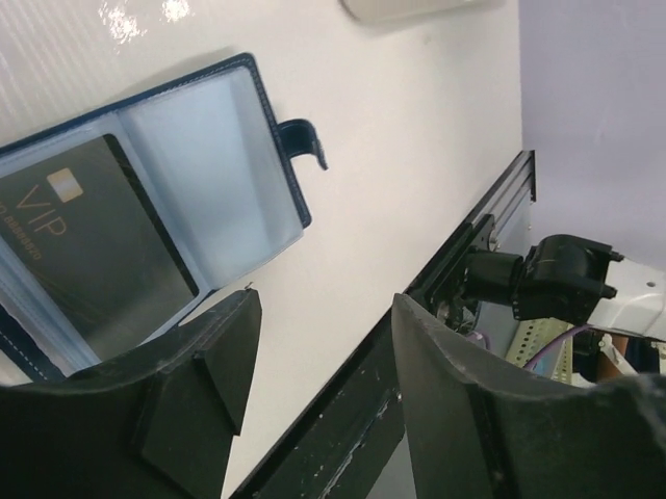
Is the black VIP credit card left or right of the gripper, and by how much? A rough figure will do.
Left by 96 mm.
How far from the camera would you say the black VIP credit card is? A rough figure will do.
158 mm.
